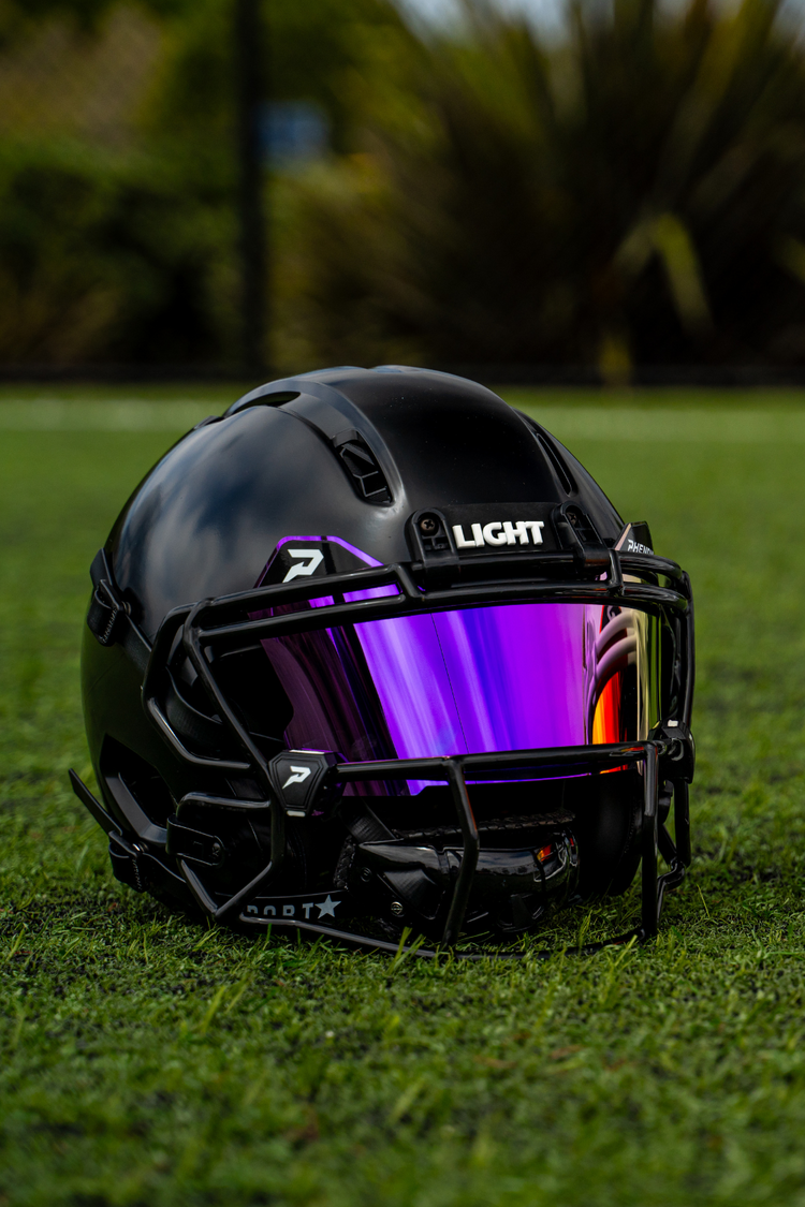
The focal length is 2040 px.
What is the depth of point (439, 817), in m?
0.978
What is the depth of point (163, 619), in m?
0.986
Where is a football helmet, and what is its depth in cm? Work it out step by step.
Position in the image: (385, 670)
Edge pixels: (96, 583), (689, 766)
Size in pixels = sqrt((689 - 96)**2 + (766 - 583)**2) = 621 px
Actual size ~ 29.5 cm
Depth = focal length * actual size / size in pixels = 2040 * 29.5 / 621 = 96.9 cm
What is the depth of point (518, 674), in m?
0.954
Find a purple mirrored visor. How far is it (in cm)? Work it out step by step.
Position in the image: (468, 678)
Edge pixels: (288, 689), (657, 672)
Size in pixels = sqrt((657 - 288)**2 + (689 - 672)**2) = 369 px
Actual size ~ 17.2 cm
Depth = focal length * actual size / size in pixels = 2040 * 17.2 / 369 = 95.1 cm
